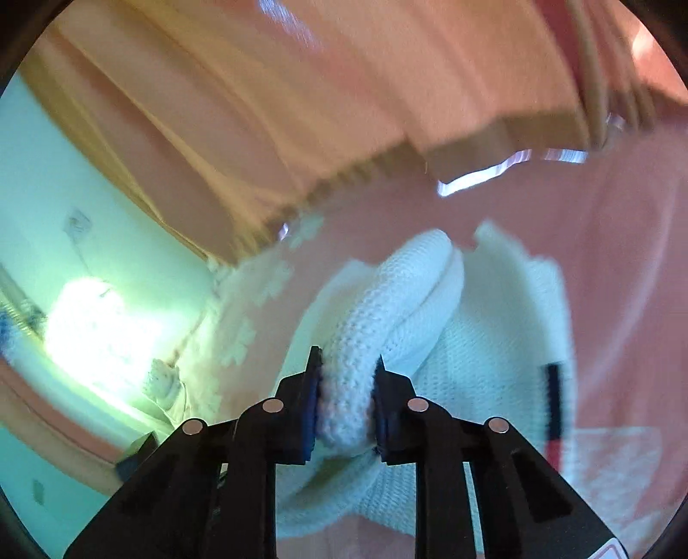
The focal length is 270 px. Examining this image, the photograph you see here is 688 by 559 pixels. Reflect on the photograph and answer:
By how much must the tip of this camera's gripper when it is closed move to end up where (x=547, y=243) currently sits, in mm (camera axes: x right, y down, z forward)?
(202, -82, 75)

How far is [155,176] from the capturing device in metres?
0.504

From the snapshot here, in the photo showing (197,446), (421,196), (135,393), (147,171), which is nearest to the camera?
(197,446)

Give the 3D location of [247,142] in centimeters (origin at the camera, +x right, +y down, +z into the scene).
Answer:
(-19.8, -30.2, 45.8)

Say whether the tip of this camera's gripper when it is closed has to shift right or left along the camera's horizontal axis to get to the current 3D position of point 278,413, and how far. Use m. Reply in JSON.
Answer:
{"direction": "left", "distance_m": 0.021}

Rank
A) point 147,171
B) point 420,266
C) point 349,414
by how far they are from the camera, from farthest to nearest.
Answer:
point 147,171 → point 420,266 → point 349,414

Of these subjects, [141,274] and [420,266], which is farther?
[141,274]

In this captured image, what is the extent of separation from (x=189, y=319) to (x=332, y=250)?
679 mm

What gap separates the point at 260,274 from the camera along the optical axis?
24.41 inches

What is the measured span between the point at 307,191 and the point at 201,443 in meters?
0.568

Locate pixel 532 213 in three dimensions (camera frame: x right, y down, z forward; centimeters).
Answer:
(21.0, -8.5, 23.3)

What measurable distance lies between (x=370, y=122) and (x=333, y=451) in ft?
1.488

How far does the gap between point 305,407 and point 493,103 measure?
0.393m

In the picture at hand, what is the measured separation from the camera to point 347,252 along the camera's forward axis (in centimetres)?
43.6

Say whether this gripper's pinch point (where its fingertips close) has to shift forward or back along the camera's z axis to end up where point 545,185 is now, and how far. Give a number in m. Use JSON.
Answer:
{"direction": "forward", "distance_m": 0.103}

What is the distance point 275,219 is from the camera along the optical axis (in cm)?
65.1

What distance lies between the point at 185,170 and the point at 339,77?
43.5cm

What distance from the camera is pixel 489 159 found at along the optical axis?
1.025 ft

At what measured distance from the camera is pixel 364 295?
123 mm

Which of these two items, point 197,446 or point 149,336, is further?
point 149,336

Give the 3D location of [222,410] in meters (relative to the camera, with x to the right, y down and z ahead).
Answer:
(-0.234, 0.233, 0.434)

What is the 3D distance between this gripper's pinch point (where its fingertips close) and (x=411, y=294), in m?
0.047

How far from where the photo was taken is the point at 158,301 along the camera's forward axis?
764 millimetres

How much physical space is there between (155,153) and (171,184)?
9.9 centimetres

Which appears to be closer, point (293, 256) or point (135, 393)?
point (293, 256)

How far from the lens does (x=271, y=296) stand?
52.8cm

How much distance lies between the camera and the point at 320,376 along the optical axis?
0.325 feet
